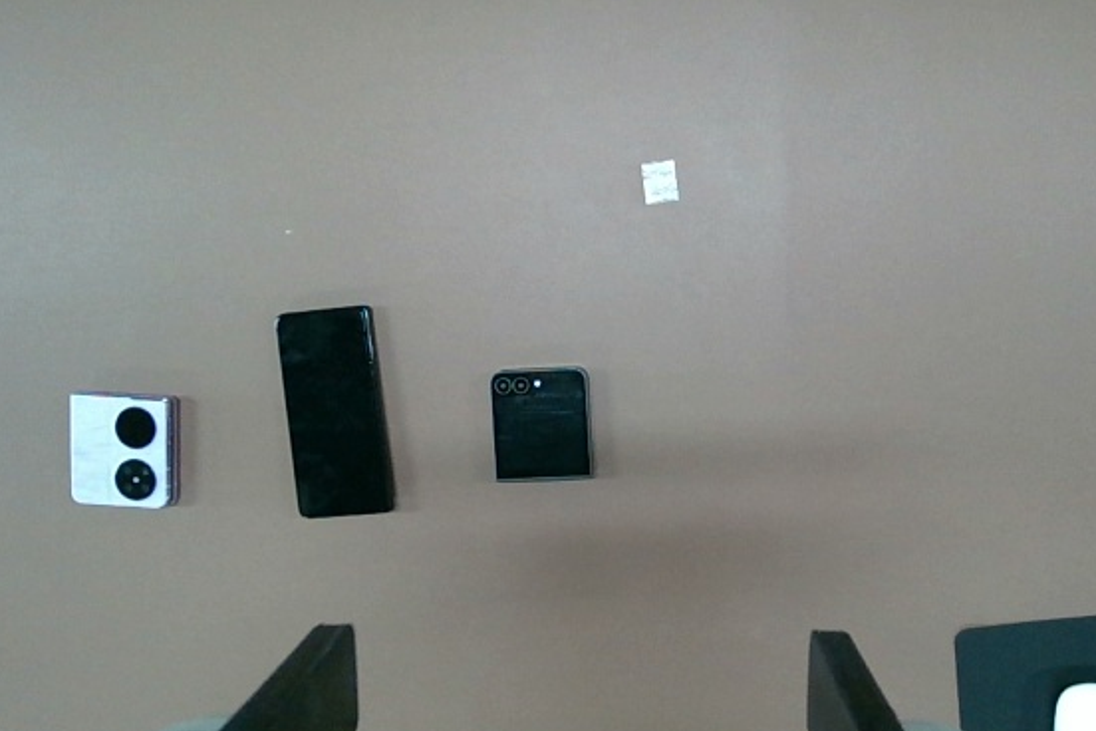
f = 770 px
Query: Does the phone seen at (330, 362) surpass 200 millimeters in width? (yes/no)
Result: No.
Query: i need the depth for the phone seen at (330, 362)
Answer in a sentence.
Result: The depth of the phone seen at (330, 362) is 57.3 centimeters.
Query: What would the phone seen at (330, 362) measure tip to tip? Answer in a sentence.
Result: The maximum extent of the phone seen at (330, 362) is roughly 15.4 centimeters.
